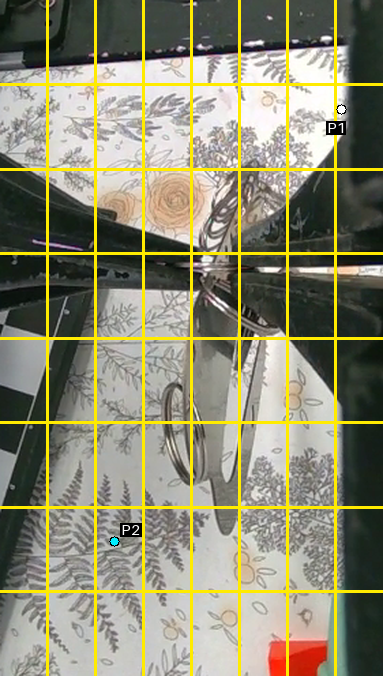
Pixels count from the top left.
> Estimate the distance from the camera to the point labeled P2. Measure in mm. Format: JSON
{"value_mm": 359}
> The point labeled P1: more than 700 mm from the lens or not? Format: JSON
{"value": false}
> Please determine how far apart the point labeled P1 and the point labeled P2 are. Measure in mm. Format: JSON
{"value_mm": 299}
